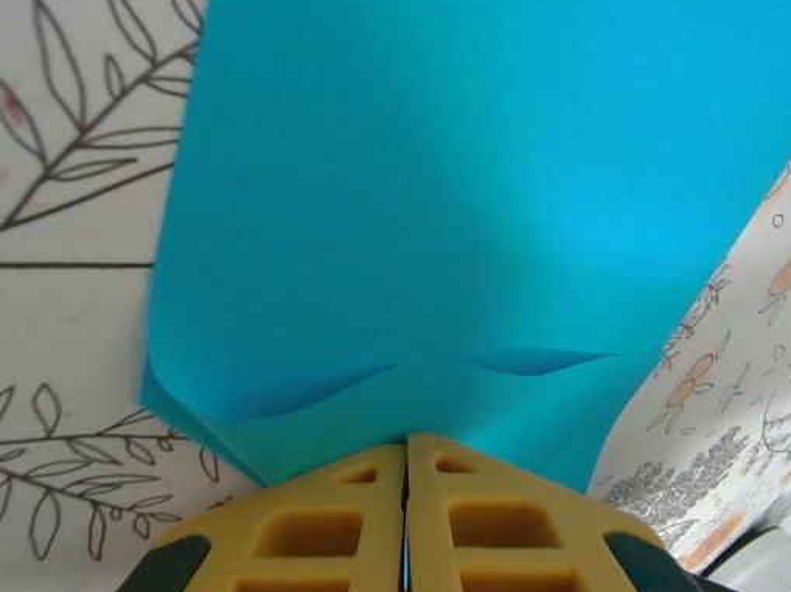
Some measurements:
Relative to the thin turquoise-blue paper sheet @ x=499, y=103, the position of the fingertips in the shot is lower.
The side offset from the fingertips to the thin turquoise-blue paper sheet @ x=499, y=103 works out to 0.4 in right.
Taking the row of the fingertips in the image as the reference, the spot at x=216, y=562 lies below it.
